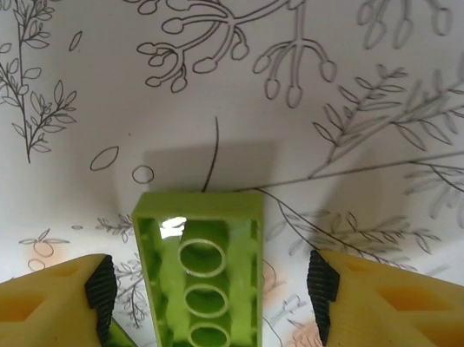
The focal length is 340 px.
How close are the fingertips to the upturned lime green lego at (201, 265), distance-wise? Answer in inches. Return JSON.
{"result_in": 0.2}
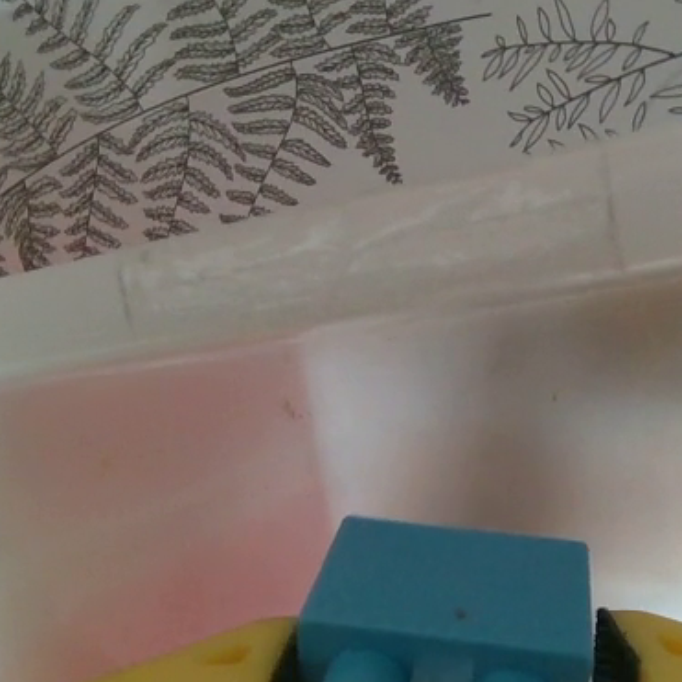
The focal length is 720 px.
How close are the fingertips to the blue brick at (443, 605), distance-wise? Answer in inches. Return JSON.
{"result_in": 0.5}
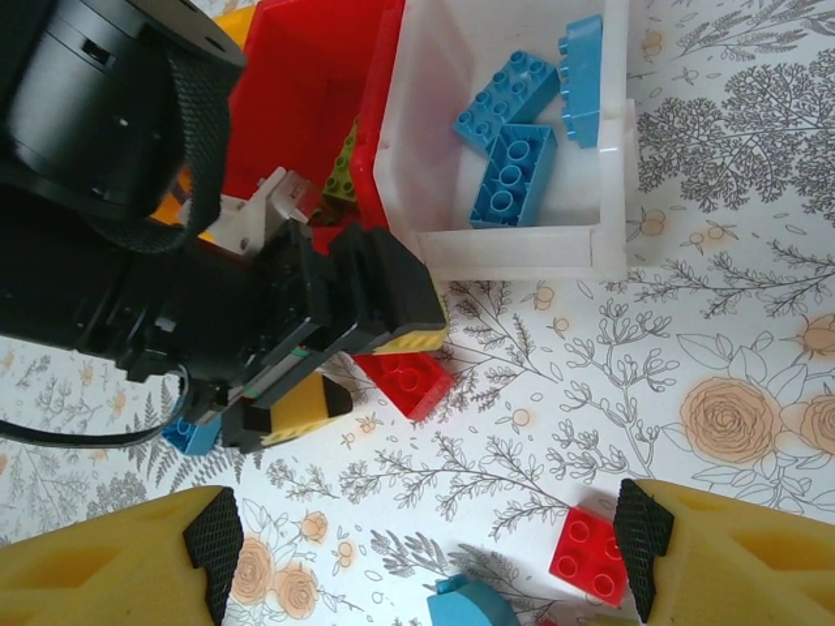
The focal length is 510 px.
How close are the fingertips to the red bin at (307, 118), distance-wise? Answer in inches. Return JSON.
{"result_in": 14.2}
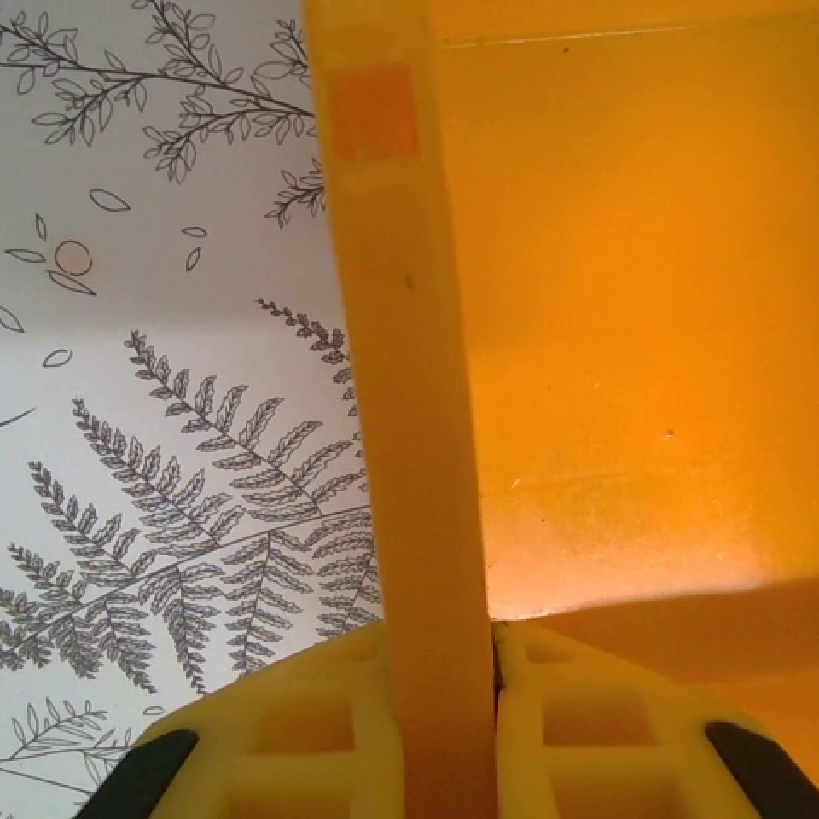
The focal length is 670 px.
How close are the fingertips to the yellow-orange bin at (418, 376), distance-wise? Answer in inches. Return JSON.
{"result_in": 2.0}
